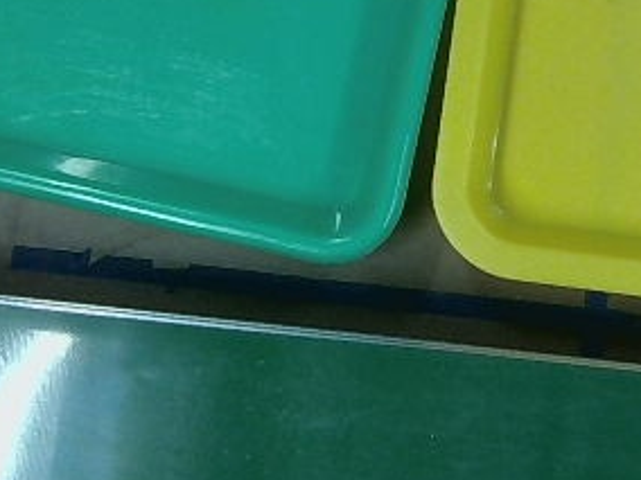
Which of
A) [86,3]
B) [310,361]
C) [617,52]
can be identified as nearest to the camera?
[310,361]

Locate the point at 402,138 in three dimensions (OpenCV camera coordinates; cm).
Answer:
(3.2, -4.0, 41.6)

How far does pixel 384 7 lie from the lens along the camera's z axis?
17.30 inches

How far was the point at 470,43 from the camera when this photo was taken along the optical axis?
0.414 metres

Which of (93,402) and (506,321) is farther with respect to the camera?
(506,321)

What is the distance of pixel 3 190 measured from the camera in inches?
17.38

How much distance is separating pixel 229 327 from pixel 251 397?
1.03 inches

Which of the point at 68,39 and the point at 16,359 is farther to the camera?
the point at 68,39

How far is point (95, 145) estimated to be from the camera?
461mm

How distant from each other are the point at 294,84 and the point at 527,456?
18.1cm

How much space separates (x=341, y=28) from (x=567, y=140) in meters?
0.107

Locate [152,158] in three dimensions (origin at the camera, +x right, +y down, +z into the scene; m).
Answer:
(-0.070, -0.035, 0.457)

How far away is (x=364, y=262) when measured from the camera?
450 millimetres

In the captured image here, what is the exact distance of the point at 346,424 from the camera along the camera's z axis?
1.263 ft

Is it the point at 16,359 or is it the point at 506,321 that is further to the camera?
the point at 506,321

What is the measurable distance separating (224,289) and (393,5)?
14.0 cm

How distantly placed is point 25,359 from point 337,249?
0.118m

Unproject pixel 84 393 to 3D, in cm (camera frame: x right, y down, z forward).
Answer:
(-8.2, 5.4, 39.6)

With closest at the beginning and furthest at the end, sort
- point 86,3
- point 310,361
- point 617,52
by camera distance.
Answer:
1. point 310,361
2. point 617,52
3. point 86,3

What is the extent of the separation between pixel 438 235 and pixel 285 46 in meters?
0.104

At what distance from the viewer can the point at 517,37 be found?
436 millimetres

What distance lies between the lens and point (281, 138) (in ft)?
1.473

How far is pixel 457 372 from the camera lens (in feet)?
1.244
